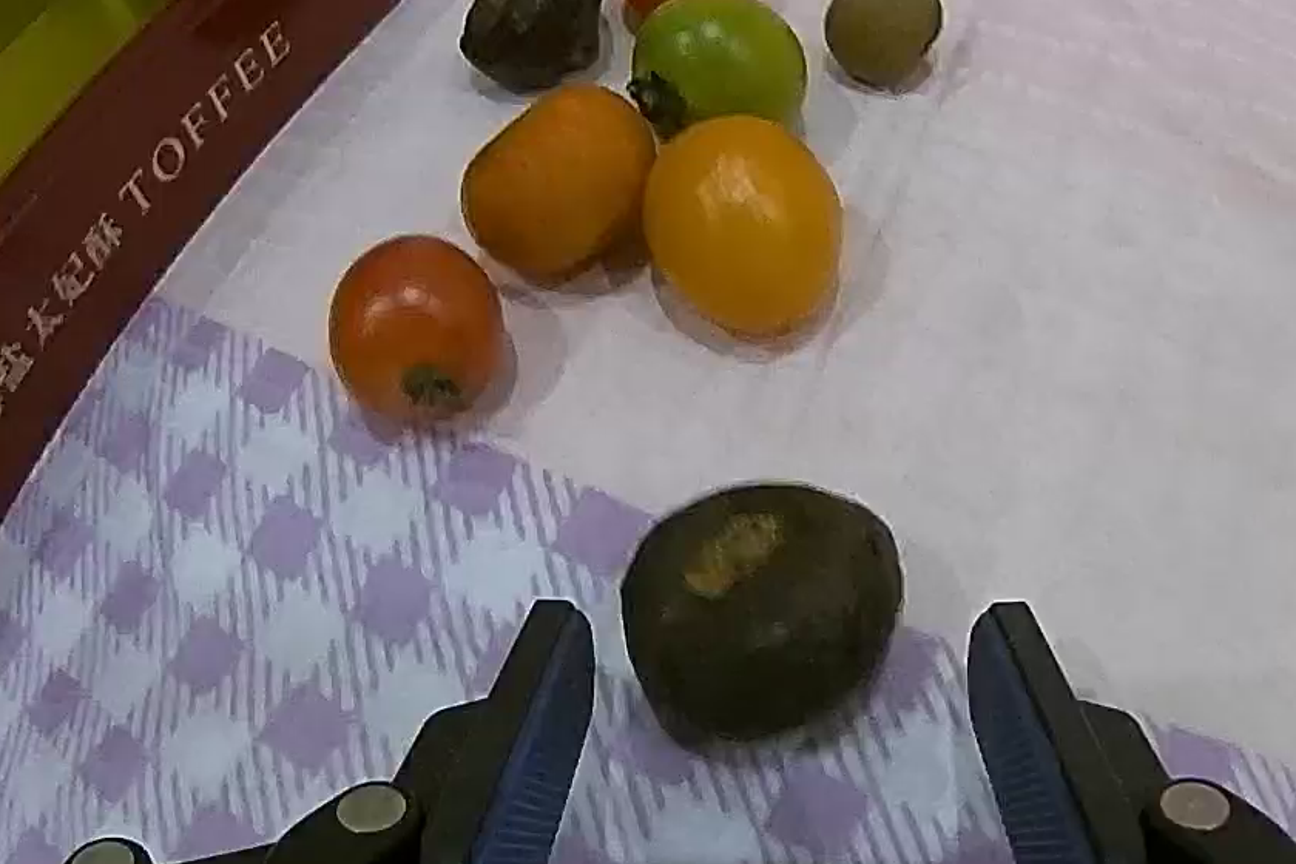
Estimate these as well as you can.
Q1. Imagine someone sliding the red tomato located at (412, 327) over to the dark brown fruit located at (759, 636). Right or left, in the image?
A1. right

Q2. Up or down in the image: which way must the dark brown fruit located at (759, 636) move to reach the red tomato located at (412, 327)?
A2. up

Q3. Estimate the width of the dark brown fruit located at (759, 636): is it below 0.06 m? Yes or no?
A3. yes

